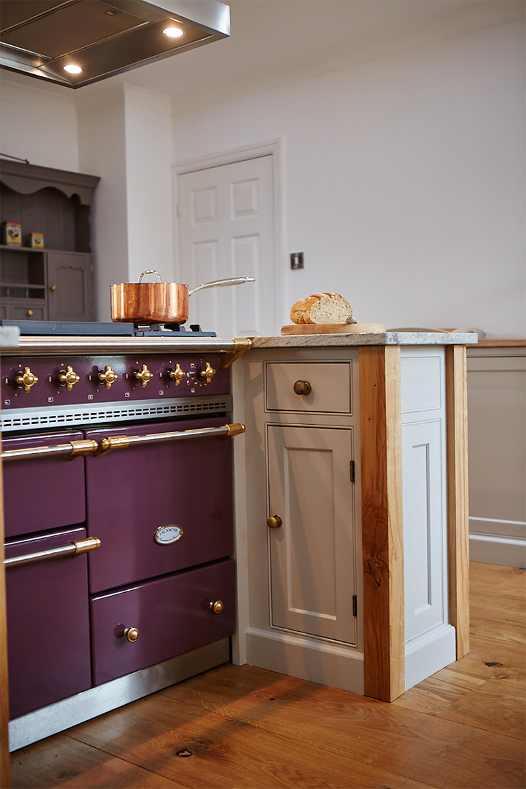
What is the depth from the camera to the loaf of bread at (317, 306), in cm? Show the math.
Opposite edges: (290, 312), (352, 310)
Physical size parallel to the image plane ~ 17.6 cm
Apparent size = sqrt((352 - 290)**2 + (312 - 310)**2) = 62 px
Focal length ~ 720 px
Distance from the camera = focal length * physical size / apparent size = 720 * 17.6 / 62 = 204.4 cm
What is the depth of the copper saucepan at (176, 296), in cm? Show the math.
Opposite edges: (114, 284), (244, 283)
Physical size parallel to the image plane ~ 34.1 cm
Apparent size = sqrt((244 - 114)**2 + (284 - 283)**2) = 130 px
Distance from the camera = focal length * physical size / apparent size = 720 * 34.1 / 130 = 188.9 cm
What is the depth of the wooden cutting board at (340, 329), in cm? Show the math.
Opposite edges: (281, 329), (386, 328)
Physical size parallel to the image plane ~ 28.5 cm
Apparent size = sqrt((386 - 281)**2 + (329 - 328)**2) = 105 px
Distance from the camera = focal length * physical size / apparent size = 720 * 28.5 / 105 = 195.4 cm
